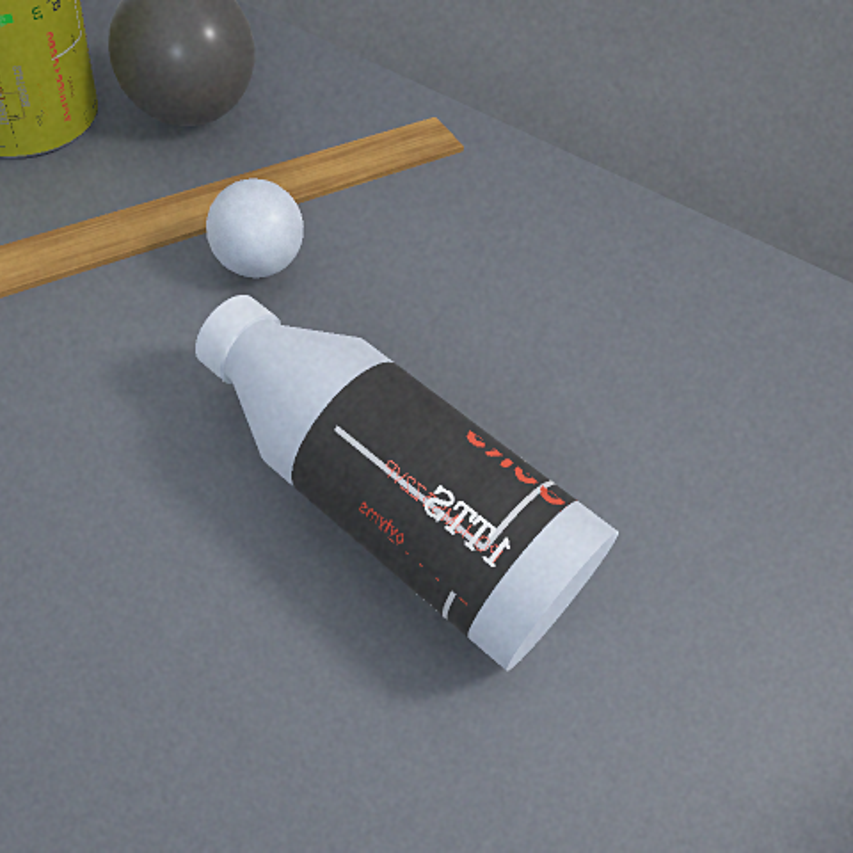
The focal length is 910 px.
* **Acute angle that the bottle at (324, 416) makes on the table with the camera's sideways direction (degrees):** 40
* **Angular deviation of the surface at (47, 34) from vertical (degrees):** 0
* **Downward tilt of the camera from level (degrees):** 53
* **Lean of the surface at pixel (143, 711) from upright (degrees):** 90
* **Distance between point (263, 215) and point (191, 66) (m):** 0.091
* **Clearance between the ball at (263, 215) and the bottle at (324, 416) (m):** 0.033
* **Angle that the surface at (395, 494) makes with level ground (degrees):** 44
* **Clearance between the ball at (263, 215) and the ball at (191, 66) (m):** 0.058
